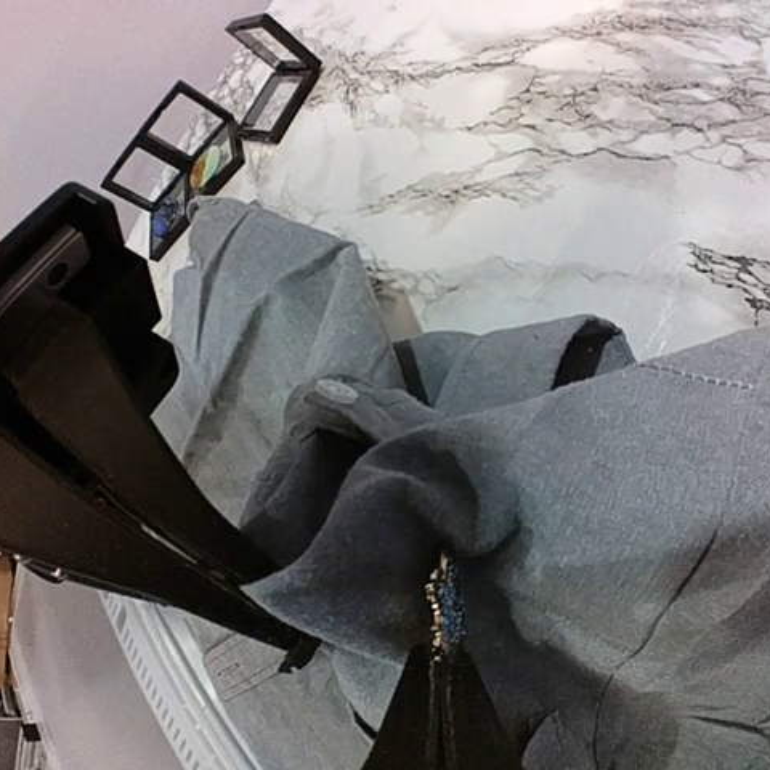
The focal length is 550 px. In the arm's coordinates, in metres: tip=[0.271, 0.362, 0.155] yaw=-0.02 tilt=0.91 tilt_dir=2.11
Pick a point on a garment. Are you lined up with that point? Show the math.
Garment: pixel (695, 536)
Going straight down, the gripper lands at: (624, 592)
Offset right in the image ≈ 0.044 m
Offset up in the image ≈ 0.022 m
Image right, in the arm's axes = (cos(yaw), sin(yaw)) = (cos(-0.02), sin(-0.02)) = (1.000, -0.020)
Image up, in the arm's axes = (-sin(yaw), cos(yaw)) = (0.020, 1.000)
Move = offset right * image right + offset up * image up = 0.044 * (1.000, -0.020) + 0.022 * (0.020, 1.000) = (0.044, 0.021) m
New position = tip + move = (0.271, 0.362) + (0.044, 0.021) = (0.315, 0.383) m
Distance to move = sqrt(0.044^2 + 0.021^2) = 0.049 m
Lined up (within 0.02 m)? 0.049 >= 0.02, so no
